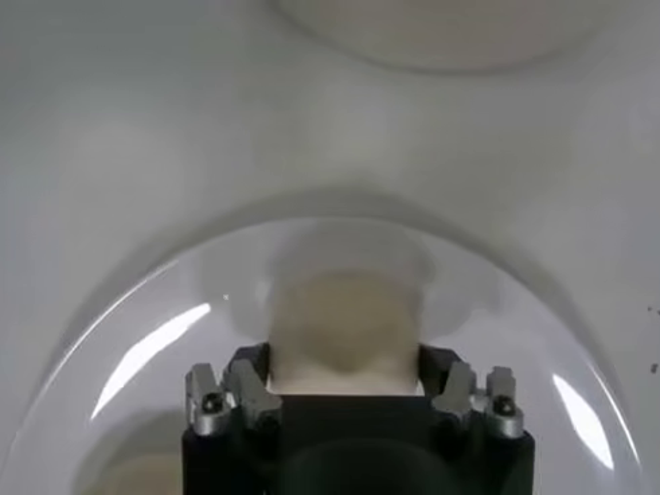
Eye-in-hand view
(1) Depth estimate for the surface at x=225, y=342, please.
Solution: 23.2 cm.
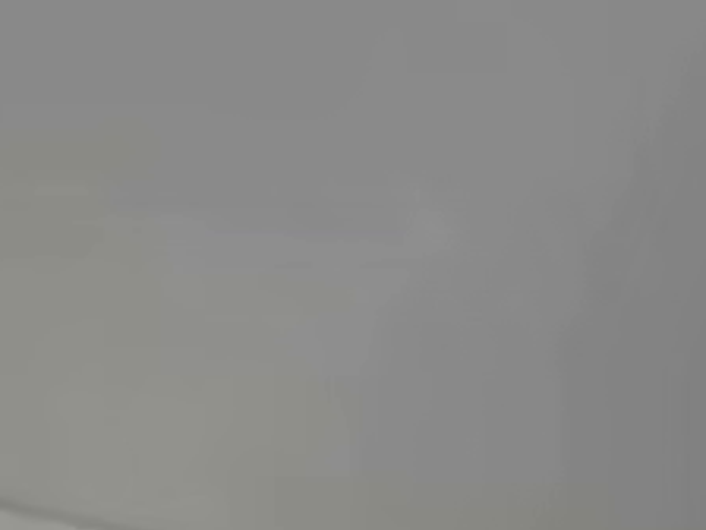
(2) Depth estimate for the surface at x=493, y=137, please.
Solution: 56.5 cm.
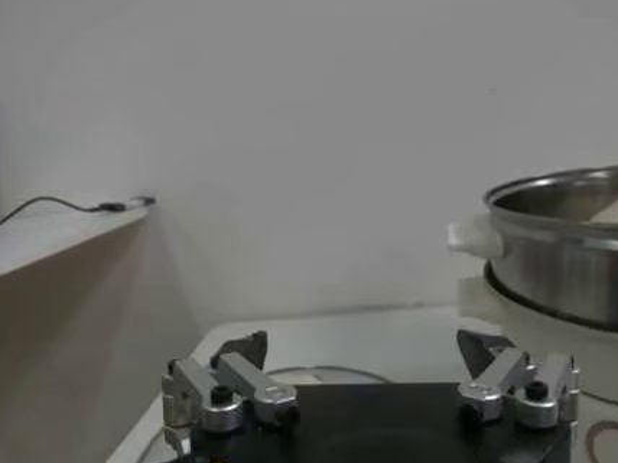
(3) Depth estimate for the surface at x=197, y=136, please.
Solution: 74.9 cm.
